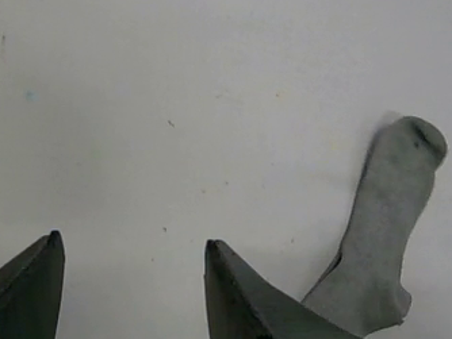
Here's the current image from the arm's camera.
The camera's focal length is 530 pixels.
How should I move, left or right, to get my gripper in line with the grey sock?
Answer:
For the grey sock, it's right.
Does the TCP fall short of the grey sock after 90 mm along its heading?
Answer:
Yes
